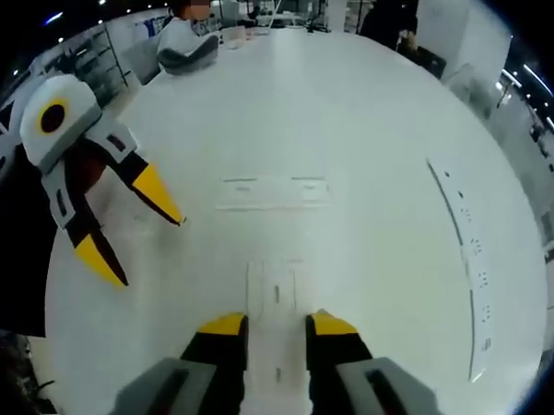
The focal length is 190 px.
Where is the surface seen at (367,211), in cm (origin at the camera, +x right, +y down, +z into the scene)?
(8.3, 0.2, 16.5)

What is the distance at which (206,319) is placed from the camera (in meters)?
0.12

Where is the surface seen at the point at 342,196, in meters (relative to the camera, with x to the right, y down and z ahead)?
(0.060, -0.011, 0.173)

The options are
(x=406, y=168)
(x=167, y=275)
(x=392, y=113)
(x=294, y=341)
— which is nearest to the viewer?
(x=294, y=341)

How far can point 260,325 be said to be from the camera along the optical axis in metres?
0.12

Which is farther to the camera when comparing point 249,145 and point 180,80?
point 180,80

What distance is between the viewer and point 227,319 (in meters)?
0.10

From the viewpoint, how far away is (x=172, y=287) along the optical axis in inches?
5.11

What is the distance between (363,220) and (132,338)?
231mm

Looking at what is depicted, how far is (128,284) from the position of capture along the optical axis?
127 millimetres

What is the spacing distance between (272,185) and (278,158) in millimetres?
35

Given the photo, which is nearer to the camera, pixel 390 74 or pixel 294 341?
pixel 294 341

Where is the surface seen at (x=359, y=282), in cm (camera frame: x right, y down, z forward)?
(6.4, 5.7, 13.2)

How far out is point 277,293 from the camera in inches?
5.11

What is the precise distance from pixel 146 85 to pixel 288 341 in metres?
0.65

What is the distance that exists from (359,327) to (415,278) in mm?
68

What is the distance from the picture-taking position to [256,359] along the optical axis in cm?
10.4

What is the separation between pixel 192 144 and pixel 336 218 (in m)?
0.18

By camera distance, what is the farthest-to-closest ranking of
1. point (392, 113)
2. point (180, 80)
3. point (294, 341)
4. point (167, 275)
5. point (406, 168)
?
1. point (180, 80)
2. point (392, 113)
3. point (406, 168)
4. point (167, 275)
5. point (294, 341)

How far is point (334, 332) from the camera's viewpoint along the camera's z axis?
0.249ft

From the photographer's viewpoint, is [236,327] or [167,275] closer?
[236,327]

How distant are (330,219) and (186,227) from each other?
12.5 centimetres

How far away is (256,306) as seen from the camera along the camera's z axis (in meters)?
0.12
